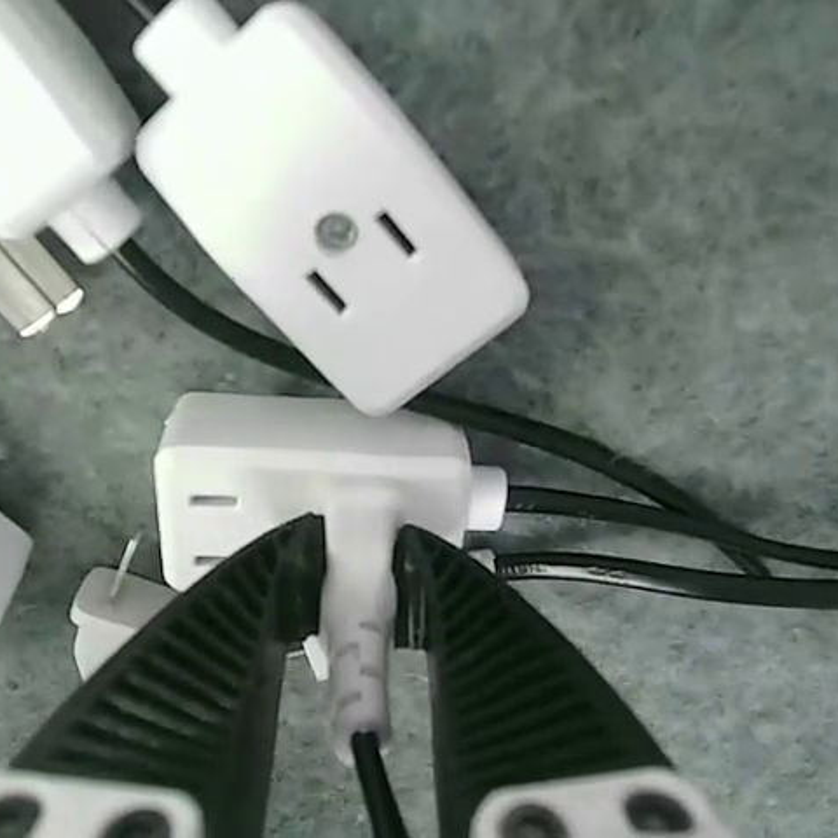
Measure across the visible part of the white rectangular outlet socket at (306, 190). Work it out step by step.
Real size ≈ 3.5 cm
Endpoints: (216, 263), (403, 113)
Apparent size = √((403 − 216)² + (263 − 113)²) = 240 px
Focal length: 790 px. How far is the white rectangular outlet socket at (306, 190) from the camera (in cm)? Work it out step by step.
Depth = focal length × real size / apparent size = 790 × 3.5 / 240 = 11.5 cm
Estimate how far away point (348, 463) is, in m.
0.143
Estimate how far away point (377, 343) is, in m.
0.123
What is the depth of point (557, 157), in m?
0.125
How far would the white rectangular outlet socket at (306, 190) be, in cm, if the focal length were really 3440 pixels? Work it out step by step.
Depth = focal length × real size / apparent size = 3440 × 3.5 / 240 = 50.2 cm
